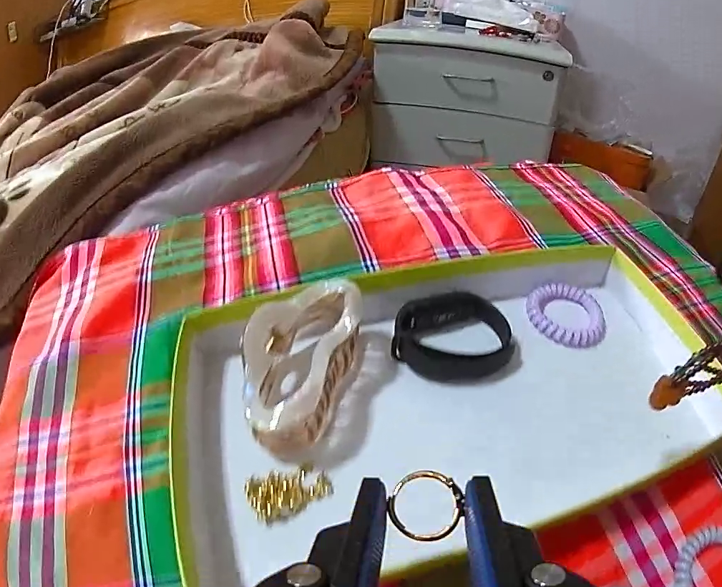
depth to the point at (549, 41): 82.9 centimetres
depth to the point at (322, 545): 8.6 centimetres
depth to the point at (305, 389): 18.0 centimetres
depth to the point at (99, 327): 26.6 centimetres
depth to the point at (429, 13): 77.8 centimetres
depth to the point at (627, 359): 22.9 centimetres
